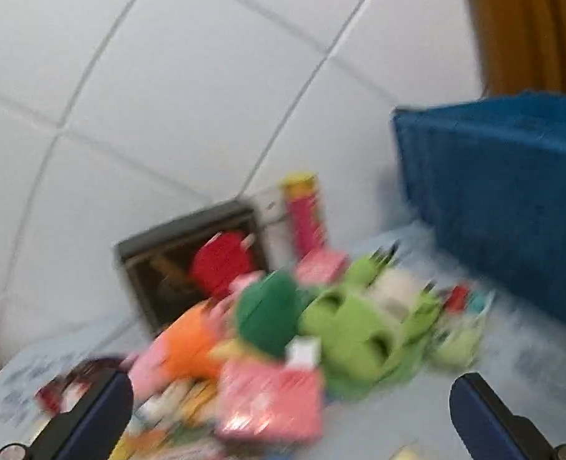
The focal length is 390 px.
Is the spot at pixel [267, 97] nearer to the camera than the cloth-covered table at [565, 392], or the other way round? the cloth-covered table at [565, 392]
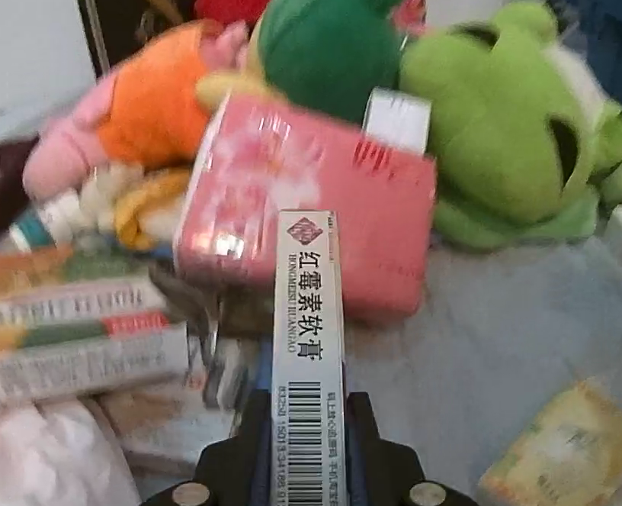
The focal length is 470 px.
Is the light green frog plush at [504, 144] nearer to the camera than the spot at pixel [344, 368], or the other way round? the spot at pixel [344, 368]
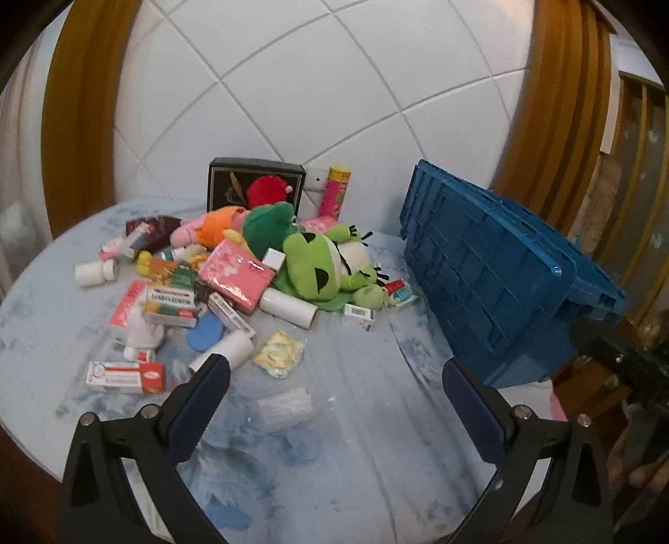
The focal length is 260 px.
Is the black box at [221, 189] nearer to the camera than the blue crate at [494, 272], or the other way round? the blue crate
